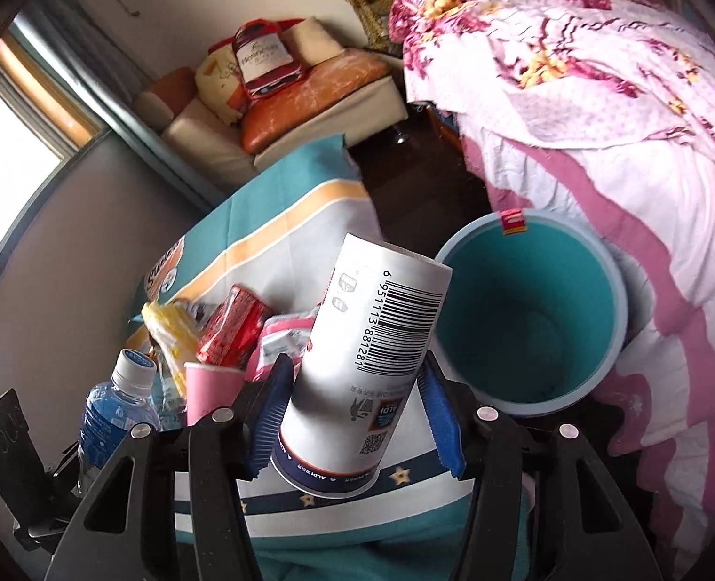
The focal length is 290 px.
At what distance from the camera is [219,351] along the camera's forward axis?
0.892ft

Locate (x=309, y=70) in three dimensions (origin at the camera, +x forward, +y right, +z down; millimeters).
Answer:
(1022, -215, -996)

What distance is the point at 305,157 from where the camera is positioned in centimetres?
46.7

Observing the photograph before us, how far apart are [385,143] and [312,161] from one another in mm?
966

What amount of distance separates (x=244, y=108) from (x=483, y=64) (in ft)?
3.901

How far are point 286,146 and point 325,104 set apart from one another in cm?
22.0

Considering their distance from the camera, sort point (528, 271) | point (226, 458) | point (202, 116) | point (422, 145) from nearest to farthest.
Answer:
1. point (226, 458)
2. point (528, 271)
3. point (202, 116)
4. point (422, 145)

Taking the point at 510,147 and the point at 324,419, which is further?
the point at 510,147

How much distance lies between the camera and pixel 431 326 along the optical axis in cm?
10.0

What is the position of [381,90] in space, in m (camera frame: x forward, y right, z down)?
(0.907, 0.092, -0.759)

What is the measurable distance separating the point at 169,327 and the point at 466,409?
0.342 meters

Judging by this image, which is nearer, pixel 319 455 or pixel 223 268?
pixel 319 455

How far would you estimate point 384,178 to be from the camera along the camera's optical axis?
1172 mm

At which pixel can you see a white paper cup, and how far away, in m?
[365,364], 0.094 m

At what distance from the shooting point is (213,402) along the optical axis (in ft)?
0.795

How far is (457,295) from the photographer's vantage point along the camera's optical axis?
0.382m

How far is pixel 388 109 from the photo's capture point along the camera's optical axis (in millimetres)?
986

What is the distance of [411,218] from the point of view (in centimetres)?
102.5
